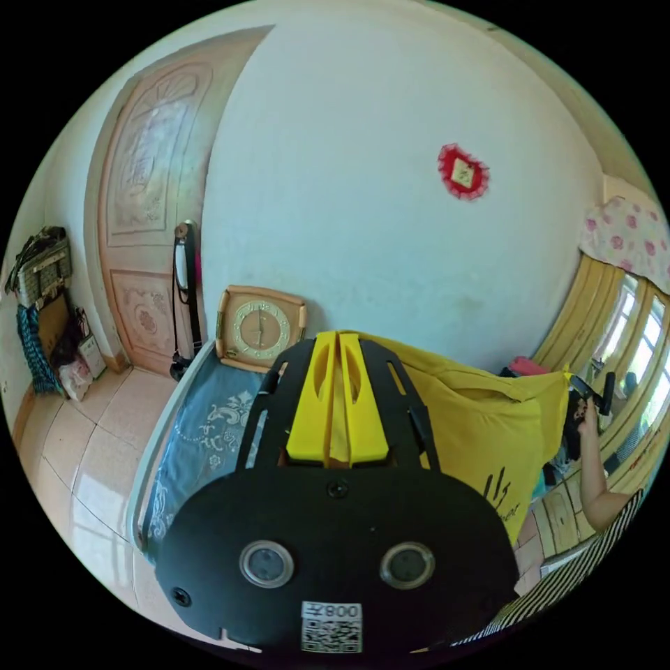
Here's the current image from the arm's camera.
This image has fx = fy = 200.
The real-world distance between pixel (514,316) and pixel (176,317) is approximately 250.6cm.
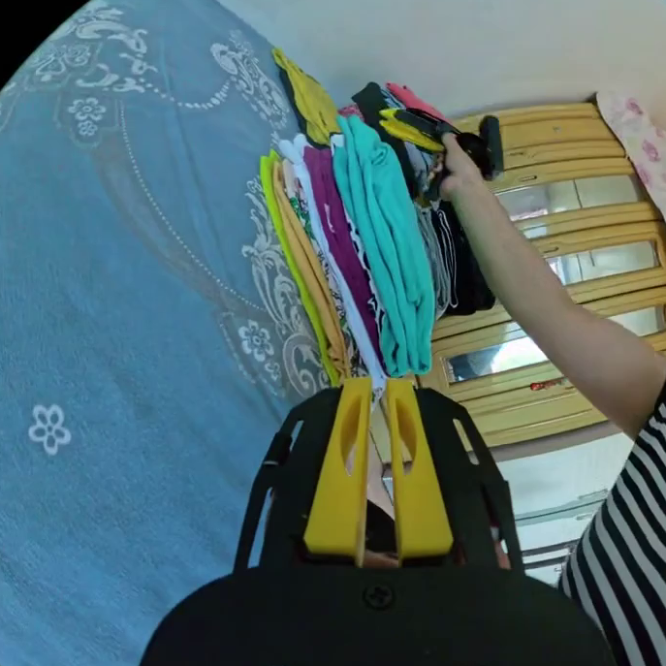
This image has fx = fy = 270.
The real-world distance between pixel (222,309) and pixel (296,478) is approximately 19.6cm.
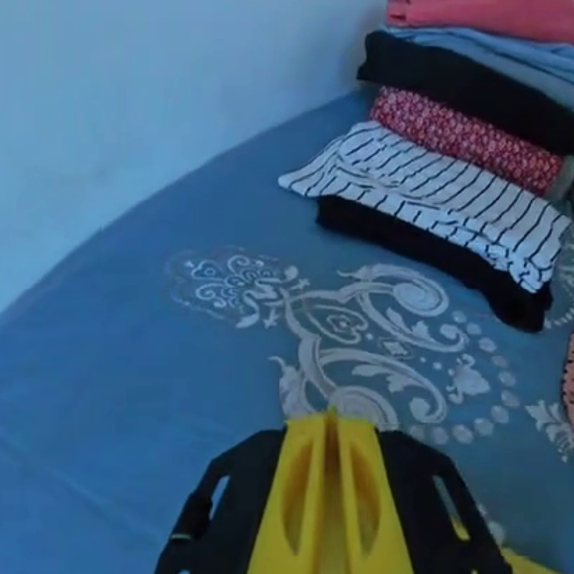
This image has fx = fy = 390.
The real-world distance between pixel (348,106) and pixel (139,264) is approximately 74.2cm.
